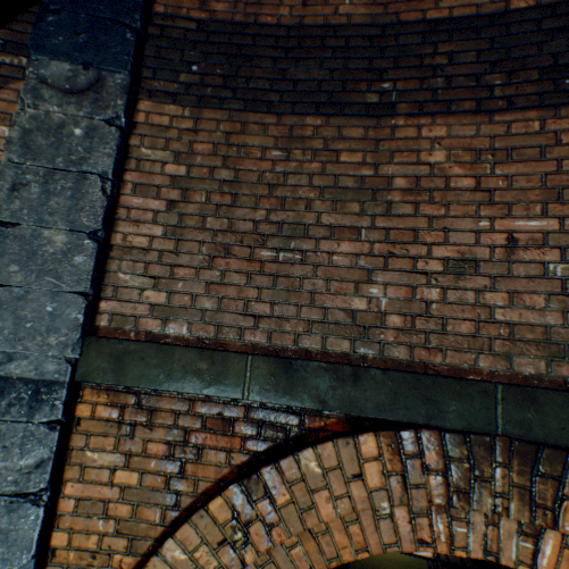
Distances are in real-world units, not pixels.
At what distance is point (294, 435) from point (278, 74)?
2.52 m

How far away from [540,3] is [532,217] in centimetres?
149

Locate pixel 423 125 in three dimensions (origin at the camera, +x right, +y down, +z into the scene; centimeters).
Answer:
(93, -108, 249)

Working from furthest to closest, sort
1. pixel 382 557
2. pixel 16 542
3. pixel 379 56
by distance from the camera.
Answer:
pixel 382 557 → pixel 379 56 → pixel 16 542

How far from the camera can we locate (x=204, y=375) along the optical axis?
2.21 metres

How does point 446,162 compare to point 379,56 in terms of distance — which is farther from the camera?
point 379,56

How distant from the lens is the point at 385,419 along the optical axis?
6.96 ft

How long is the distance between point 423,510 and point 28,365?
7.86ft

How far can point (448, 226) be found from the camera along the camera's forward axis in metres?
2.35

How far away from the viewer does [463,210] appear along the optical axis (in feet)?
7.71

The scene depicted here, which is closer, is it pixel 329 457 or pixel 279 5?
pixel 329 457

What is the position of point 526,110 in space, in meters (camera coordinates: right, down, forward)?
(1.52, -1.10, 2.37)

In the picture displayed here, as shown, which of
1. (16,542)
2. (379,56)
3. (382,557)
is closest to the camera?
(16,542)

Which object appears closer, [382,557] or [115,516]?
[115,516]

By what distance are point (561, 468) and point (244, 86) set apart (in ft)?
9.78

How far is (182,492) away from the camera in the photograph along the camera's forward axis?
220 centimetres

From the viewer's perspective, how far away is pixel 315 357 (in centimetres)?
231

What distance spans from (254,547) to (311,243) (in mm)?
1811

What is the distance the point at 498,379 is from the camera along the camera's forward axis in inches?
84.9

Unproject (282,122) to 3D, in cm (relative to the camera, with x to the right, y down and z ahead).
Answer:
(-2, -117, 260)

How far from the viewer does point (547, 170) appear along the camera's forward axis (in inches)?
89.8

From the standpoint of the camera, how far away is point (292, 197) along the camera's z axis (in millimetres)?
2501

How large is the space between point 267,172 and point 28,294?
1708 millimetres
